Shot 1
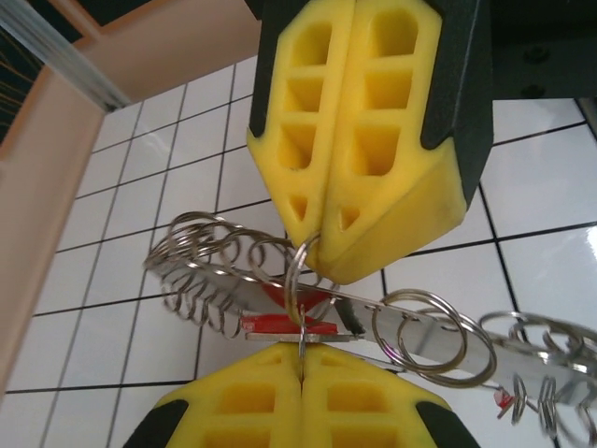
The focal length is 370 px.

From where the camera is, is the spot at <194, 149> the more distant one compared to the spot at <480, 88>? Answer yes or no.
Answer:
yes
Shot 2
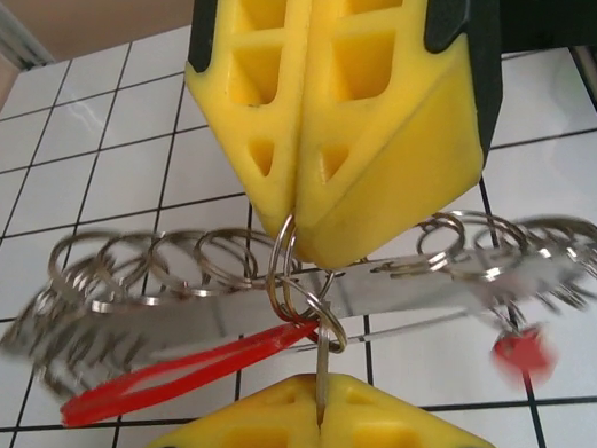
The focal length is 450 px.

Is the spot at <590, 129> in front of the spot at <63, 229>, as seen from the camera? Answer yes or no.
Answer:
yes
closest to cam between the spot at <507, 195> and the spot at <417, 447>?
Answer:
the spot at <417, 447>
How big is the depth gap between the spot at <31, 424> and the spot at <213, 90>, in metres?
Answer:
~0.294 metres
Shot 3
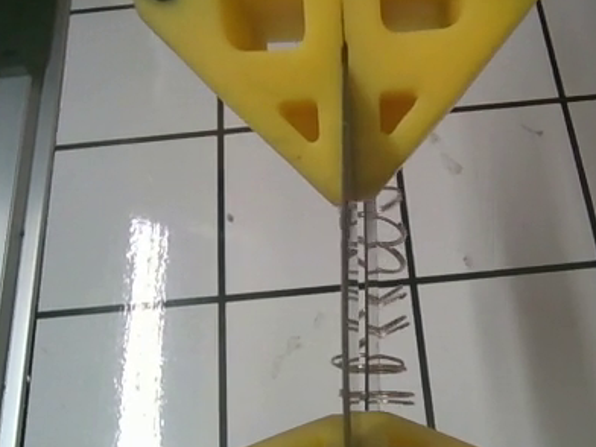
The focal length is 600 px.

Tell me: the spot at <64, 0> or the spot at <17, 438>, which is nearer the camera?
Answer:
the spot at <17, 438>
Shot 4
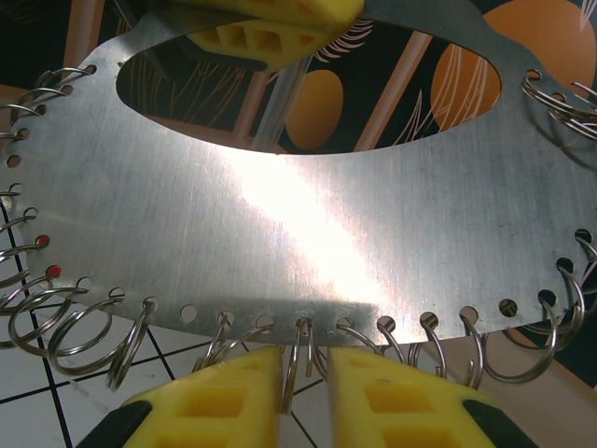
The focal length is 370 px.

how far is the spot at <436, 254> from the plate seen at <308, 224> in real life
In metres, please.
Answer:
~0.035 metres
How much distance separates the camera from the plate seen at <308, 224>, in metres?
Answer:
~0.100 metres
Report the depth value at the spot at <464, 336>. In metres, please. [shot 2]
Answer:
~0.303 metres
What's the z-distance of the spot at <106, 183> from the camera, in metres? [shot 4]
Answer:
~0.105 metres
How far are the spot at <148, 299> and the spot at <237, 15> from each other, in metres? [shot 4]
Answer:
~0.093 metres
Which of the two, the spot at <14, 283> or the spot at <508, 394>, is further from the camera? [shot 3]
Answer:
the spot at <14, 283>
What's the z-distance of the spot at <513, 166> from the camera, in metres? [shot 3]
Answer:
~0.325 metres
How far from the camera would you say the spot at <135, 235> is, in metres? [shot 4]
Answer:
~0.100 metres
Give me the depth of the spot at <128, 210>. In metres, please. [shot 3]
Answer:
~0.342 metres
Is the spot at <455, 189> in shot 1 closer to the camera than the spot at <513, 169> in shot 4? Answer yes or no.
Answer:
yes
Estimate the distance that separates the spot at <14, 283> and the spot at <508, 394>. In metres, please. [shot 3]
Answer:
~0.263 metres
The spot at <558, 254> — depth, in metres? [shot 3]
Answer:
~0.304 metres
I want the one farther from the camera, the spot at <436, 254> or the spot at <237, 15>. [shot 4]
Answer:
the spot at <237, 15>
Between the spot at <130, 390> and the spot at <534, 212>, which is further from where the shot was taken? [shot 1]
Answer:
the spot at <130, 390>
